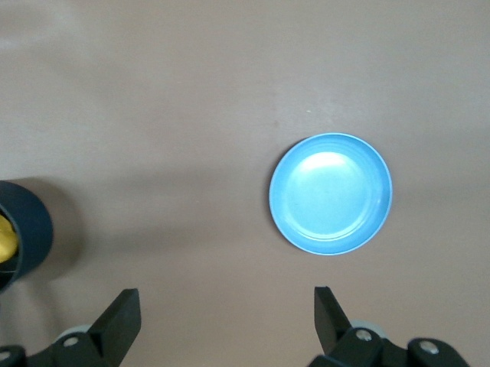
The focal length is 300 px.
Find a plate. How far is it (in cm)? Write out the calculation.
Position in the image: (331, 191)
Edge pixels: (269, 194), (392, 194)
Size in pixels = 392 - 269 = 123 px
True size: about 19.6 cm
Distance from the camera = focal length * true size / size in pixels = 300 * 19.6 / 123 = 47.8 cm
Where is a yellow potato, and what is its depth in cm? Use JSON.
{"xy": [9, 241], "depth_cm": 42.4}
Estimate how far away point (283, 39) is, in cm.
46.0
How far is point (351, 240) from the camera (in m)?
0.485
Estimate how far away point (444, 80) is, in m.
0.476
